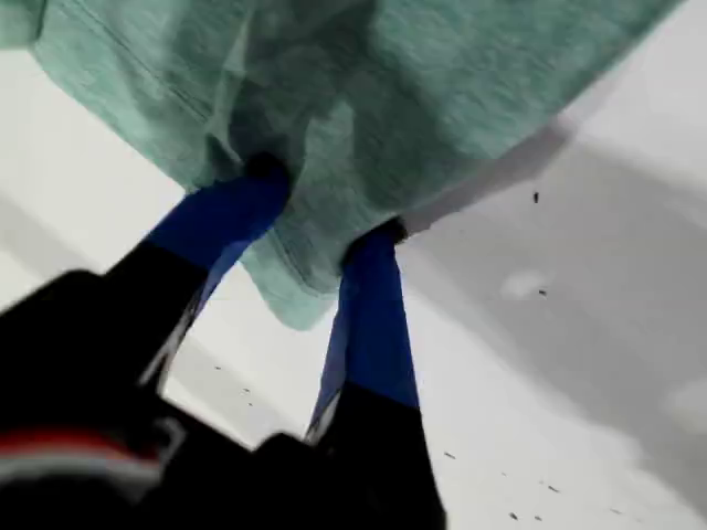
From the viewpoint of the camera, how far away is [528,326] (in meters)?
0.146

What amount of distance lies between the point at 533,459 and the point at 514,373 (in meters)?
0.045

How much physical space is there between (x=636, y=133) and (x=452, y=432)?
123 mm

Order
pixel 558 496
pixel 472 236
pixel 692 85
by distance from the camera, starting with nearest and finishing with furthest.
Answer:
pixel 692 85
pixel 472 236
pixel 558 496

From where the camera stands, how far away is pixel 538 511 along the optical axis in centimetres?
20.7

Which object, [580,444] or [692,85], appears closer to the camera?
[692,85]

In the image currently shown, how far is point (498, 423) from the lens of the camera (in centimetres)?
17.9

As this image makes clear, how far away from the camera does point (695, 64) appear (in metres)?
0.094

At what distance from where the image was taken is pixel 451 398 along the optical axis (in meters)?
0.178

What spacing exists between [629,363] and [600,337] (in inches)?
0.46

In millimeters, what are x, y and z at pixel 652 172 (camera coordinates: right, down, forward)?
(60, -18, 108)

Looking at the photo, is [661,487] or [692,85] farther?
[661,487]

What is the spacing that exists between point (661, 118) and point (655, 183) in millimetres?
14

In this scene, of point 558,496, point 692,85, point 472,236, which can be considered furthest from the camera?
point 558,496

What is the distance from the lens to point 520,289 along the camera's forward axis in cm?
13.8

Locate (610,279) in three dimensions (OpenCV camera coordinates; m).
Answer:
(0.061, 0.003, 0.127)

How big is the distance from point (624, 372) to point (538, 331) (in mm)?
25

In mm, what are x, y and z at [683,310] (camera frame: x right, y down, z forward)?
(77, 11, 126)

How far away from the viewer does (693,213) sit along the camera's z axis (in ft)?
0.363

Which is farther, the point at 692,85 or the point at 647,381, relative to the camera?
the point at 647,381

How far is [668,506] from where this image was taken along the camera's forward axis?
0.179 meters

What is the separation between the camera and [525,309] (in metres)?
0.142
